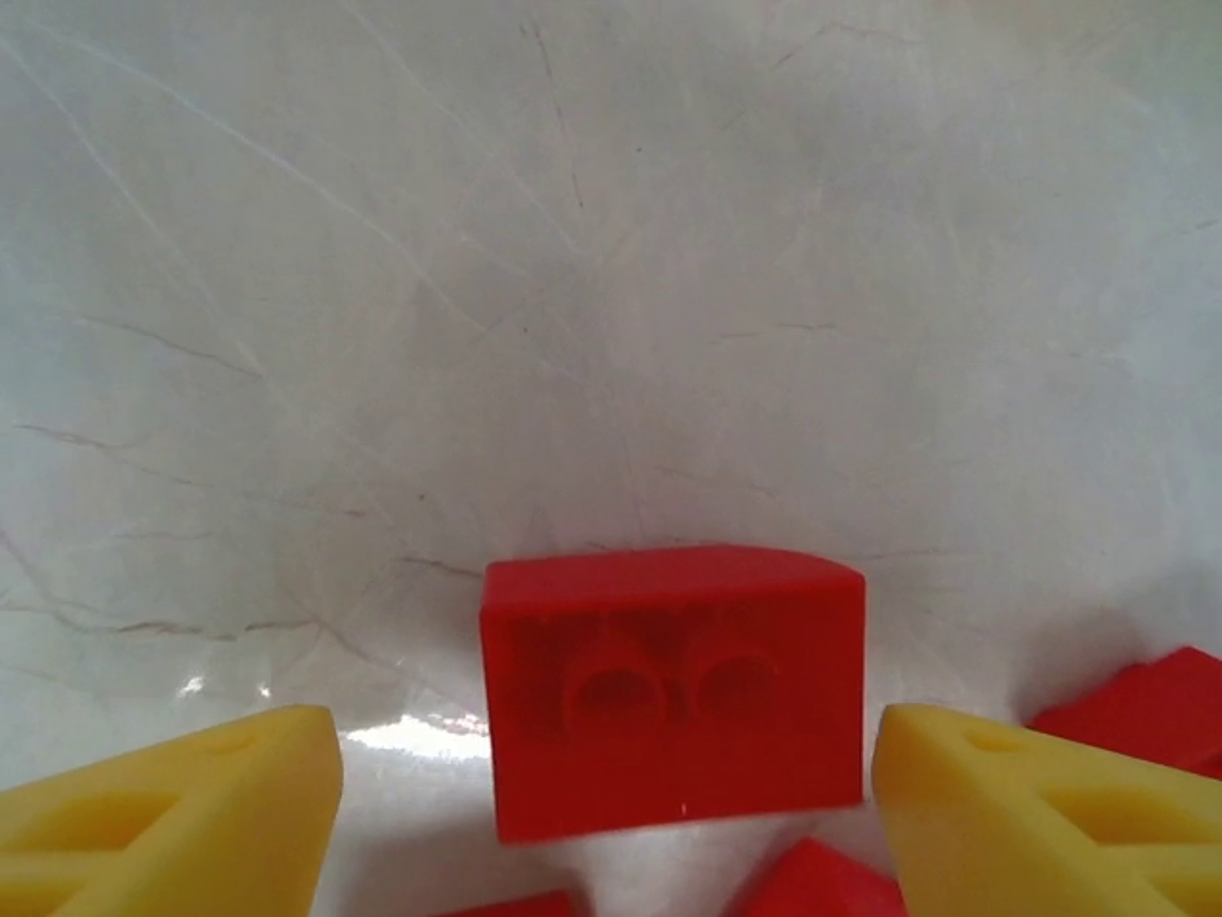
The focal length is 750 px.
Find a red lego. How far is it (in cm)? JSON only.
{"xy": [676, 682], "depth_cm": 8.9}
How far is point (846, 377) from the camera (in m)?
0.113
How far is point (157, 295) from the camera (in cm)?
10.1
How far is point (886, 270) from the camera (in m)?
0.111
